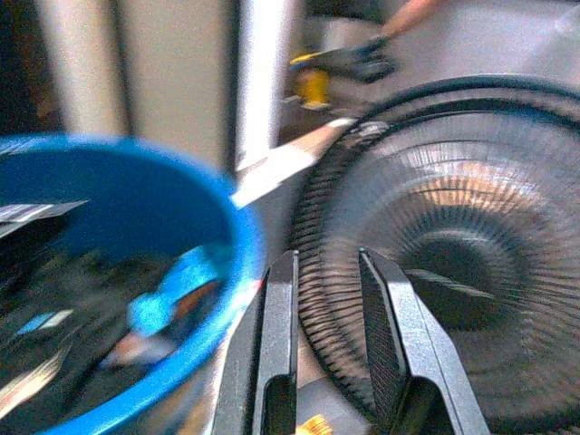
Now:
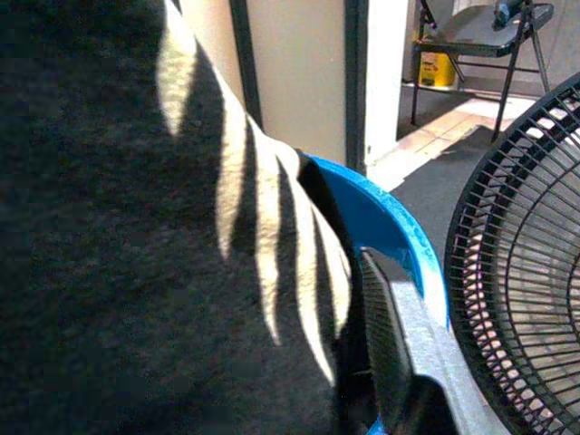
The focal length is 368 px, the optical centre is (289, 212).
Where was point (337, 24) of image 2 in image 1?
[218, 30]
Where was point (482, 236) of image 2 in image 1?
[309, 226]
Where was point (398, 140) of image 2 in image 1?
[273, 148]
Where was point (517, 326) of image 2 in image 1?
[329, 295]
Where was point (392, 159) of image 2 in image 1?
[266, 165]
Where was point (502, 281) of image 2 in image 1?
[321, 260]
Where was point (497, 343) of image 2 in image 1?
[316, 309]
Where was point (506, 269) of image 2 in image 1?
[323, 251]
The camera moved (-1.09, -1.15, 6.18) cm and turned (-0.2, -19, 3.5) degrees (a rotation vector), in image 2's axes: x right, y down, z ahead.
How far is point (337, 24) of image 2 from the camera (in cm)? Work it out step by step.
In image 1: (218, 30)
Lens distortion: small
Without the rotation = (218, 30) rotated by (0.2, 19, -3.5) degrees = (330, 32)
Disparity in y = 32 - 24 = 8 px, too small to triangulate
Estimated depth ≈ 94.9 cm
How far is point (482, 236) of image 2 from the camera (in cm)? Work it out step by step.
In image 1: (309, 226)
Lens distortion: small
Without the rotation = (309, 226) rotated by (0.2, 19, -3.5) degrees = (439, 220)
Disparity in x = 439 - 482 = -43 px
Pixels from centre = 439 - 289 = 150 px
Depth = (focal length · move right - pixels from centre · move ahead) / disparity = (368 · (-1.09) - 150 · 6.18) / (-43) = (-401.12 - 927) / (-43) = -1328.12 / (-43) = 30.9 cm
